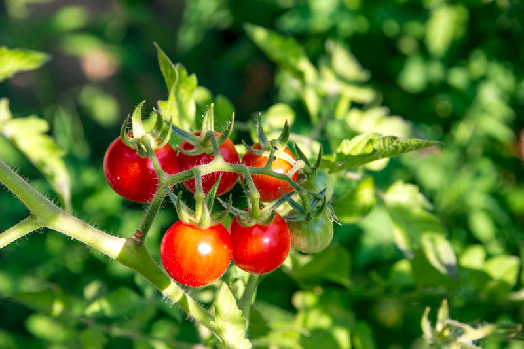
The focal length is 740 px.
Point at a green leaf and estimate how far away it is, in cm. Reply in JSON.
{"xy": [372, 149], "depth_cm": 27.3}
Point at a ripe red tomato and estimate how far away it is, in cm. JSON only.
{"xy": [135, 170], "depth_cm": 26.1}
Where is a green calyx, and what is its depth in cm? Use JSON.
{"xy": [256, 209], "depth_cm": 24.7}
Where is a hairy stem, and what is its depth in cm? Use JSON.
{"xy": [151, 212], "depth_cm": 24.8}
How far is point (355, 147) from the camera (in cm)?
28.0
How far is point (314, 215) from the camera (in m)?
0.252
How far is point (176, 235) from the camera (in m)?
0.245
